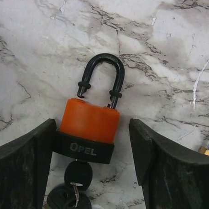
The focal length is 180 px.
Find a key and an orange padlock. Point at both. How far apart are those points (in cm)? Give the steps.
Key: at (78, 173), depth ≈ 14.1 cm
Orange padlock: at (90, 120), depth ≈ 13.2 cm
Offset across the image ≈ 4.4 cm
Depth offset = 14.1 - 13.2 = 0.9 cm
Total distance = √(offset across the image² + depth offset²) = √(4.4² + 0.9²) = 4.5 cm
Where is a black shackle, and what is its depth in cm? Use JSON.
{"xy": [103, 57], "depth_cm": 14.4}
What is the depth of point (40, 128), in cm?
11.9
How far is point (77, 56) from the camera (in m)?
0.148
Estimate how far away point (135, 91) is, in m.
0.151
